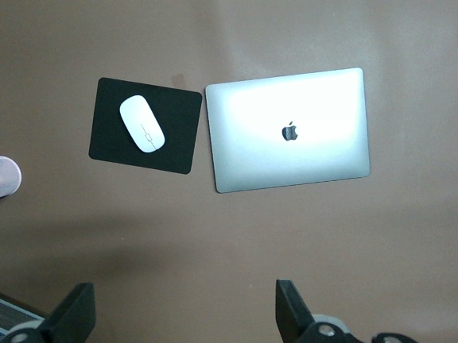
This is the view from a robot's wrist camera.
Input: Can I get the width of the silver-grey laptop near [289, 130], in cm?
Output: 21cm
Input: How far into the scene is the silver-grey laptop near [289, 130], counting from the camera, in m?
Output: 0.60m
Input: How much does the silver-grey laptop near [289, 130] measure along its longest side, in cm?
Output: 30cm
